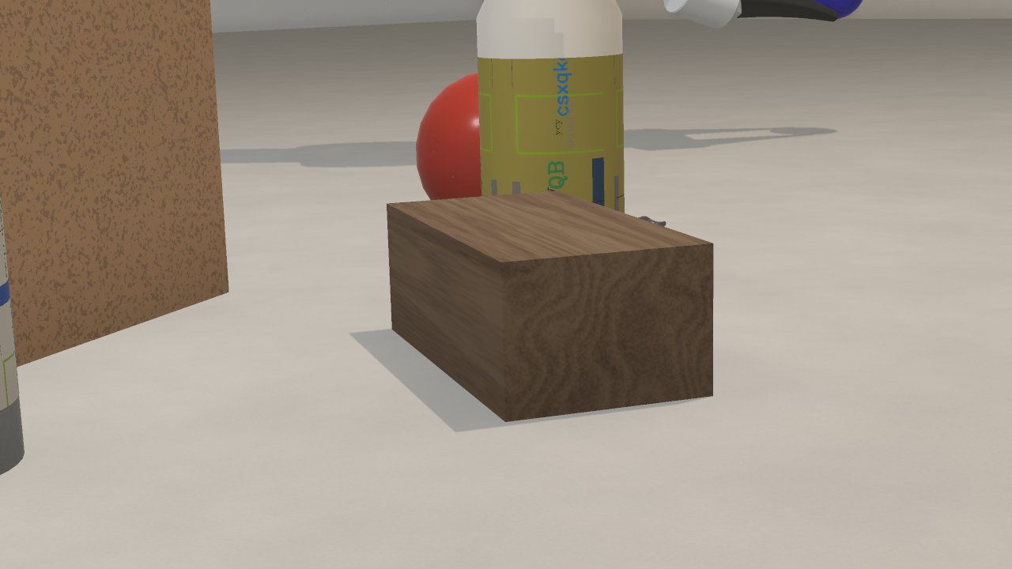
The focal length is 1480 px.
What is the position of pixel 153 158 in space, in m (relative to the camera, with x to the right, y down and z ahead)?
(-0.119, -0.043, 0.503)

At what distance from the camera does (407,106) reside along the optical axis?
1.374m

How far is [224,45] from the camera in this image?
302.5 centimetres

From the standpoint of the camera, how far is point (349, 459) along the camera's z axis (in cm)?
35.1

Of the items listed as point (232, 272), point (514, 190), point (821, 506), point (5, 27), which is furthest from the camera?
point (232, 272)

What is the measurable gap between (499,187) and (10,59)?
0.174 metres

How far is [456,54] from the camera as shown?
2.349 meters

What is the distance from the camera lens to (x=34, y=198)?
1.476 feet

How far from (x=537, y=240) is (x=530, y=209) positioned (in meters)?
0.055

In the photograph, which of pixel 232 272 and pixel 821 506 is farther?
pixel 232 272

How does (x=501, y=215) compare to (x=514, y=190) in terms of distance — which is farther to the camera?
(x=514, y=190)

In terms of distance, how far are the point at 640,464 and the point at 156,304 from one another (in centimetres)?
22.8

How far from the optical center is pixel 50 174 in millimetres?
456

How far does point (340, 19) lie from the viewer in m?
4.242

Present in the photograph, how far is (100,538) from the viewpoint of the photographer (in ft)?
0.998

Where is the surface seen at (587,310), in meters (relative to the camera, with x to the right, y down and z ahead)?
(0.021, 0.007, 0.379)

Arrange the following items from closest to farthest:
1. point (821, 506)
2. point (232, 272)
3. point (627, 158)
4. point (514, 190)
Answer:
point (821, 506), point (514, 190), point (232, 272), point (627, 158)

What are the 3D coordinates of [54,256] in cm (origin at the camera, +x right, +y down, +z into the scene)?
(-14.0, -0.9, 46.0)

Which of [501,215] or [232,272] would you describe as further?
[232,272]

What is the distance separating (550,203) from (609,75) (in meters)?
0.080

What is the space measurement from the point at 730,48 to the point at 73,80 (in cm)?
193.7

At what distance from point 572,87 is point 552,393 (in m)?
0.167

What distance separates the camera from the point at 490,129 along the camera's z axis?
530mm
